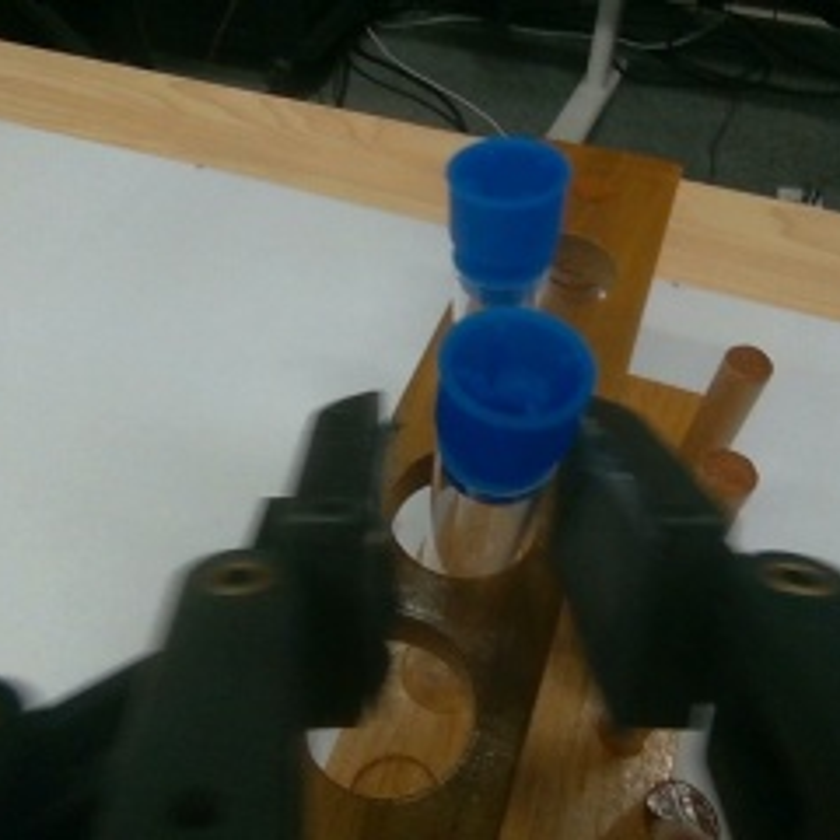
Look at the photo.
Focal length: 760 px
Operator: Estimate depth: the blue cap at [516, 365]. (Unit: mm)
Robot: I'd say 72 mm.
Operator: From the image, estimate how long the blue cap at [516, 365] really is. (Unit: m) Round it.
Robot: Roughly 0.02 m at its longest.
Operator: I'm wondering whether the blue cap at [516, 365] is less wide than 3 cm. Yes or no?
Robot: yes
